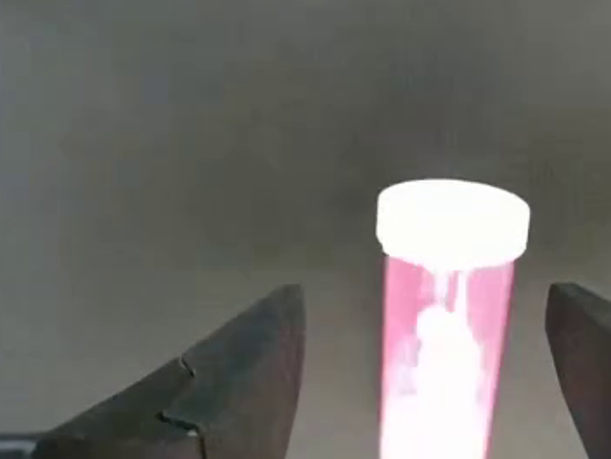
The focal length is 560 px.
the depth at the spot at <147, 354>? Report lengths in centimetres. That's 14.5 cm.
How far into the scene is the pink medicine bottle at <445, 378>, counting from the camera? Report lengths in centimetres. It's about 9.9 cm away.
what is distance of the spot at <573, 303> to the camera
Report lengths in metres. Roughly 0.089 m from the viewpoint.
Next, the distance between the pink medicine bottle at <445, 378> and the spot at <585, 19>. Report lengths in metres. Roughly 0.073 m.
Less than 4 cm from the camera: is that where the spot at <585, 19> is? no
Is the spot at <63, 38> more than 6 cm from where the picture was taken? yes
